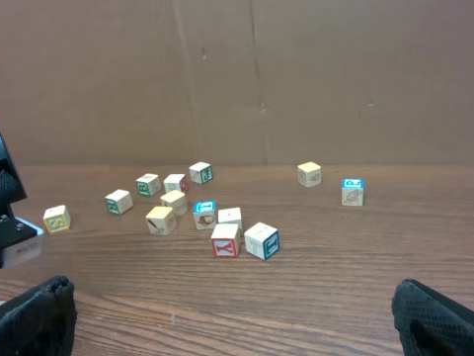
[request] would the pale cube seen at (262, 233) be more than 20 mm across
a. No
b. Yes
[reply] b
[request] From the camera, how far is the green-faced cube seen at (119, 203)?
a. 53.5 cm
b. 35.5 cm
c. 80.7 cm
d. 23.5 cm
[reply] a
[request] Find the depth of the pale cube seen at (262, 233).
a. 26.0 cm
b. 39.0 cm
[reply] b
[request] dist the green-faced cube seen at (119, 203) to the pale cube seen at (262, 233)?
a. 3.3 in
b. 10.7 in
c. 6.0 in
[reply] b
